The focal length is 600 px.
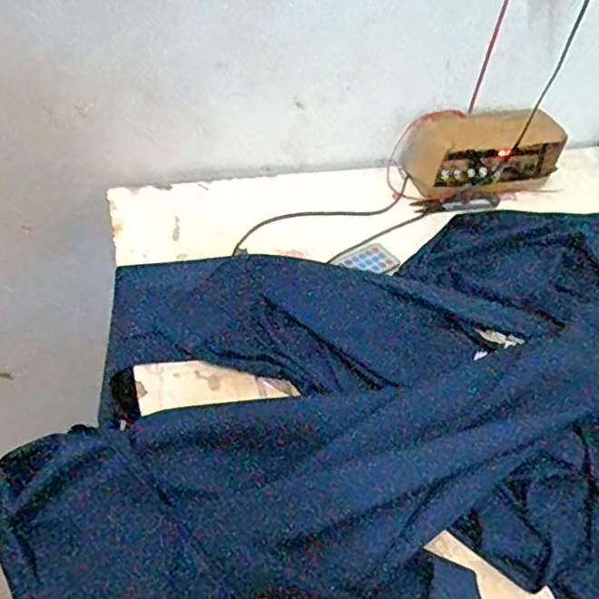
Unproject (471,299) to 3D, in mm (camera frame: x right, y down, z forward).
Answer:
(169, 0, 590)

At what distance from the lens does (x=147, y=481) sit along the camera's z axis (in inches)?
17.69

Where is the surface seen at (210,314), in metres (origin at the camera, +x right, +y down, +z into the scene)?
(-0.084, 0.014, 0.567)

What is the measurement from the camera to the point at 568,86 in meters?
0.844

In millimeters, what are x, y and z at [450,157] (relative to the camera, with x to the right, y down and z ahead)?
(182, -171, 726)

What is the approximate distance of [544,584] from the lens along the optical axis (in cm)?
42.2

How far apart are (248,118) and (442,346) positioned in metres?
0.365

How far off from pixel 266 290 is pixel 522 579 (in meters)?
0.315

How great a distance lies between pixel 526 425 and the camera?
459 mm

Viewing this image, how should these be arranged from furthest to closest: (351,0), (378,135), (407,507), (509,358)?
(378,135), (351,0), (509,358), (407,507)

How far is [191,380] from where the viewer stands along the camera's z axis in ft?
1.741

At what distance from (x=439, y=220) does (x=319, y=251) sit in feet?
0.510

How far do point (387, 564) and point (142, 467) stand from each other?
0.191 m

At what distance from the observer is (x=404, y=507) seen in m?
0.421

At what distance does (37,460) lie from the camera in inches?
17.77

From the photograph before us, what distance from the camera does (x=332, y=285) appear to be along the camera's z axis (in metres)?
0.574

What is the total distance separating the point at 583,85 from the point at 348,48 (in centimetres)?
38.0

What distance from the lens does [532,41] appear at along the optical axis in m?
0.734

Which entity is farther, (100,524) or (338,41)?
(338,41)

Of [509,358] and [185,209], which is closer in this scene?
[509,358]

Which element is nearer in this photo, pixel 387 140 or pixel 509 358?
pixel 509 358

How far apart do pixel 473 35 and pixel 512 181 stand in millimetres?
185

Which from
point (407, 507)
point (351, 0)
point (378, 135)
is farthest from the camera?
point (378, 135)
